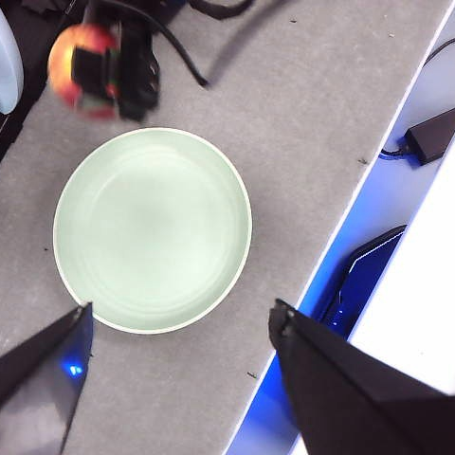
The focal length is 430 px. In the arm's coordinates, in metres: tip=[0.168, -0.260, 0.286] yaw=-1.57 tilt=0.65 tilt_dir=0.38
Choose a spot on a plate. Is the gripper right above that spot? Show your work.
Plate: pixel (153, 220)
Going straight down, the gripper lands at: (266, 326)
Offset right in the image ~ -0.107 m
Offset up in the image ~ 0.105 m
Image right, in the arm's axes = (cos(yaw), sin(yaw)) = (cos(-1.57), sin(-1.57)) = (0.001, -1.000)
Image up, in the arm's axes = (-sin(yaw), cos(yaw)) = (1.000, 0.001)
Move = offset right * image right + offset up * image up = -0.107 * (0.001, -1.000) + 0.105 * (1.000, 0.001) = (0.105, 0.107) m
Goal = tip + move = (0.168, -0.260) + (0.105, 0.107) = (0.273, -0.153) m
Distance to move = sqrt(0.105**2 + 0.107**2) = 0.150 m
Lined up (within 0.02 m)? 0.150 >= 0.02, so no
